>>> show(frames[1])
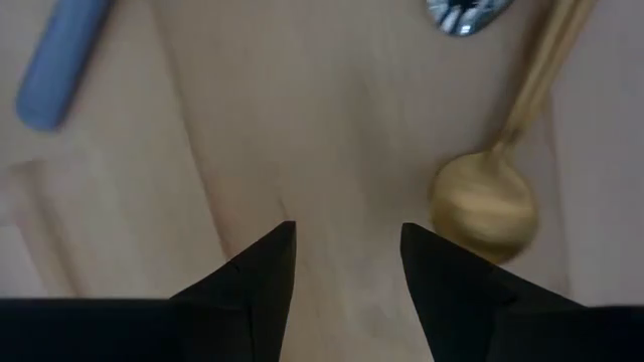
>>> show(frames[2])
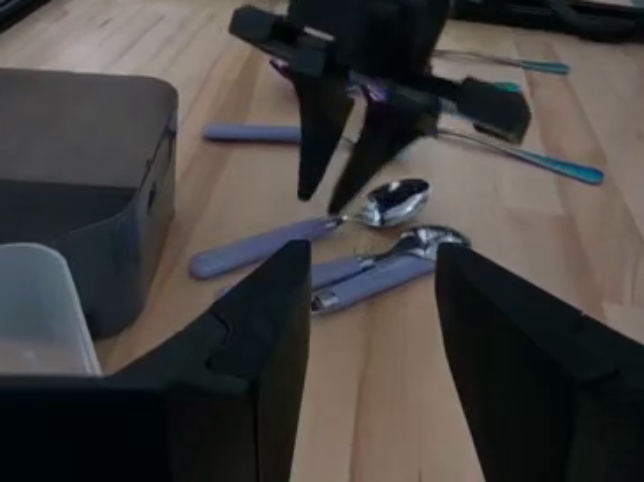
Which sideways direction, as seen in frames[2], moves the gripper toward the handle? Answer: Left.
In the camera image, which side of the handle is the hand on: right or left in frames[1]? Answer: Right.
